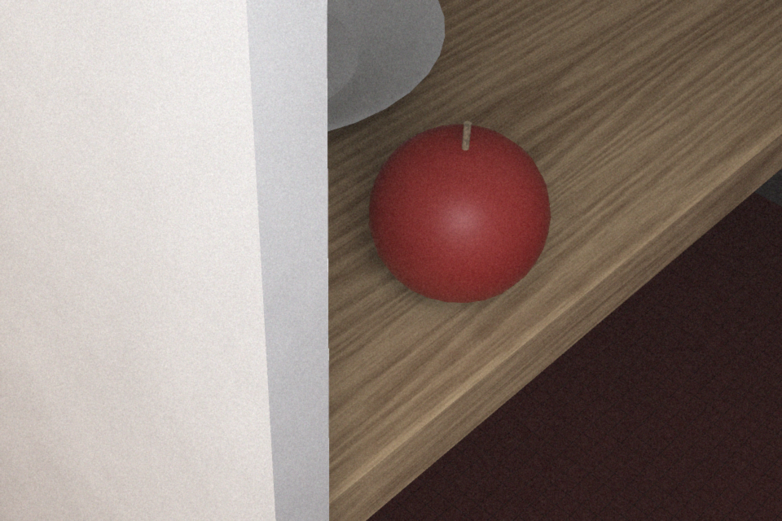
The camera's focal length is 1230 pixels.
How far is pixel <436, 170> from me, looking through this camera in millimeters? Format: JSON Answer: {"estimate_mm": 399}
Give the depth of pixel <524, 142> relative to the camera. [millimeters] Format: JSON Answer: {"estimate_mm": 502}
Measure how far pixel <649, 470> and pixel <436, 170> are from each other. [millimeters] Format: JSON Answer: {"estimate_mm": 1075}
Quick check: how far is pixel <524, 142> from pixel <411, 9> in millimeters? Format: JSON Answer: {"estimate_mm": 87}
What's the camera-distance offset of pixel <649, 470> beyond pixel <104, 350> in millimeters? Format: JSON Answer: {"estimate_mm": 1042}
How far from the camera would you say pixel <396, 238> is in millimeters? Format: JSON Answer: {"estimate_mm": 405}
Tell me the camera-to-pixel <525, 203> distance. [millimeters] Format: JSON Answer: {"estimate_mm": 402}
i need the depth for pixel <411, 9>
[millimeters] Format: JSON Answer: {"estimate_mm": 541}
